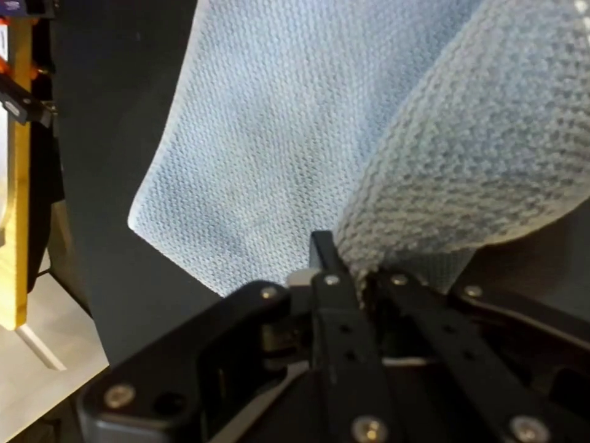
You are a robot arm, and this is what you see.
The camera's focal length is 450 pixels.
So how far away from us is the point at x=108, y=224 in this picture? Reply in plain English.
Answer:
41.9 centimetres from the camera.
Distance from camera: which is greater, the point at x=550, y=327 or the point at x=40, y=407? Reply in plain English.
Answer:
The point at x=40, y=407 is deeper.
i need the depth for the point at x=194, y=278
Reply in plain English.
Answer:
Approximately 39.2 centimetres.
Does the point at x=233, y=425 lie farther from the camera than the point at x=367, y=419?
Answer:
yes
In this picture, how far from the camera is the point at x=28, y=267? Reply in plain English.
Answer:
Around 56.9 centimetres.
